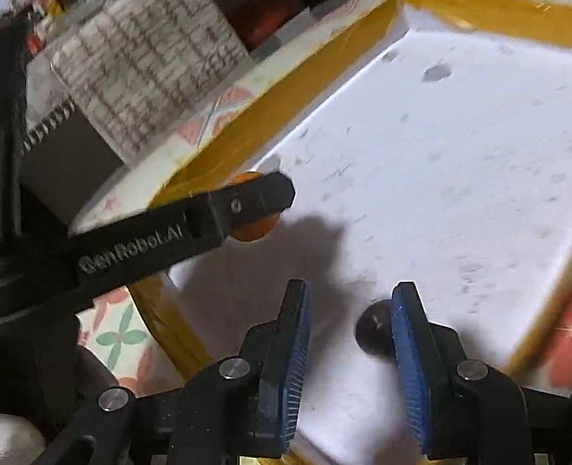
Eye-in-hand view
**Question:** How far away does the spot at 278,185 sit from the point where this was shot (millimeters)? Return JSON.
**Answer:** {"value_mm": 182}

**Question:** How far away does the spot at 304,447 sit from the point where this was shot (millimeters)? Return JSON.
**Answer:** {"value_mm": 161}

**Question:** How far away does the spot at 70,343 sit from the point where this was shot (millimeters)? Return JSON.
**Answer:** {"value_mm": 125}

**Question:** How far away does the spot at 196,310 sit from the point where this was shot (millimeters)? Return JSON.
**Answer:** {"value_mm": 238}

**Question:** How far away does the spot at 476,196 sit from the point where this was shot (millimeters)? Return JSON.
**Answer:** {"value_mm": 195}

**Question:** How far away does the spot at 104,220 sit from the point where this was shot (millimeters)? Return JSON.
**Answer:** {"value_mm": 368}

